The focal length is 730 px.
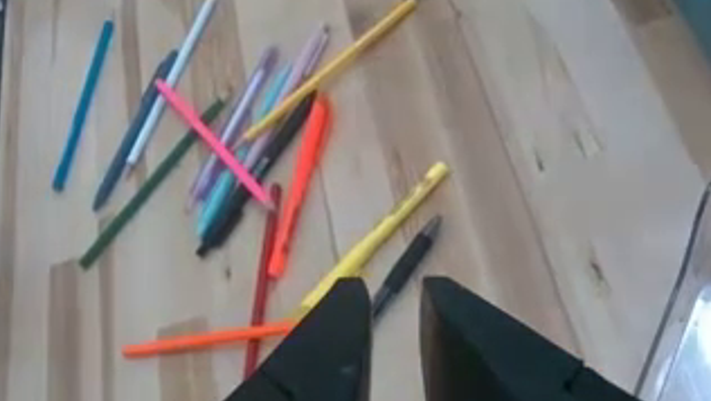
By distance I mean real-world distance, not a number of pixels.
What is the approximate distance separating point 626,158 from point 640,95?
0.146ft

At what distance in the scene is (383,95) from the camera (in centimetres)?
51.2

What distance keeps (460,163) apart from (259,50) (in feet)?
0.63

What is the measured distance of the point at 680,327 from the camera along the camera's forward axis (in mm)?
397

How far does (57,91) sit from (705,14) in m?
0.49

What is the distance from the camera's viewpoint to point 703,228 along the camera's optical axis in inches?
16.24

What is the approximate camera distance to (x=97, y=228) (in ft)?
1.76

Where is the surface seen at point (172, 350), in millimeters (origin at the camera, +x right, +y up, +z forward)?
(-120, -97, 474)

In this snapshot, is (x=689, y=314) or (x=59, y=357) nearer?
(x=689, y=314)

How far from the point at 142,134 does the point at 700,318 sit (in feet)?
1.31

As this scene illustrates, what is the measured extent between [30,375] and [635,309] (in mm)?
394

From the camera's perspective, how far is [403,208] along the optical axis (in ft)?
1.53

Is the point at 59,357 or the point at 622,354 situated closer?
the point at 622,354

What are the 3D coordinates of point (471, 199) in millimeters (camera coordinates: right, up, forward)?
(72, 1, 461)

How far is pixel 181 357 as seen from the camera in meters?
0.47

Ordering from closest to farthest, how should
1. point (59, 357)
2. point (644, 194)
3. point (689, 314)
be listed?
point (689, 314) → point (644, 194) → point (59, 357)

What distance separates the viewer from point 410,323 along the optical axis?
43.8 centimetres

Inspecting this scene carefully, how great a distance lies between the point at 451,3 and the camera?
529 mm

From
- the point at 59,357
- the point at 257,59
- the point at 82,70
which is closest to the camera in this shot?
the point at 59,357

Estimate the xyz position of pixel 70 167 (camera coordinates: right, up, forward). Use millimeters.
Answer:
(-226, 26, 569)

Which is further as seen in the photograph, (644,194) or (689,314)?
(644,194)

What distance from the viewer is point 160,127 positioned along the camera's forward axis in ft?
1.83

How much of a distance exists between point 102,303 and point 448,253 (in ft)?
0.80
